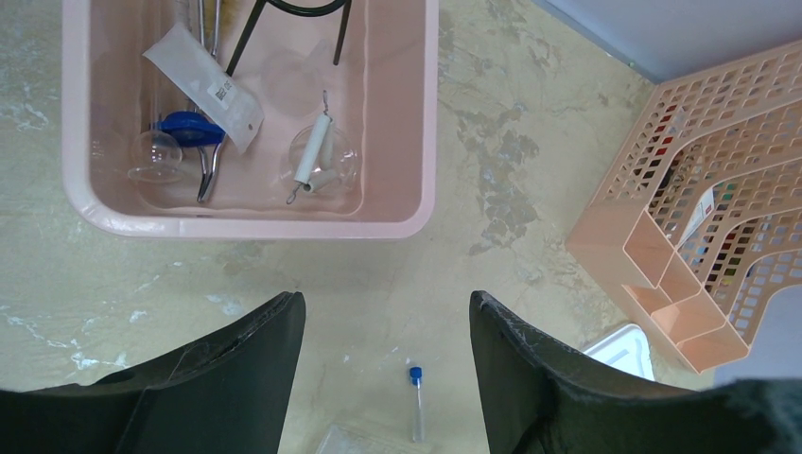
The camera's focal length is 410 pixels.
To slide the white packet at (176, 54) to the horizontal centre of the photo, which way should it move, right or left?
Options: left | right
Answer: right
If I poke the white packet at (176, 54) on its right side, will it slide toward the centre of the photo?
Options: yes | no
Answer: no
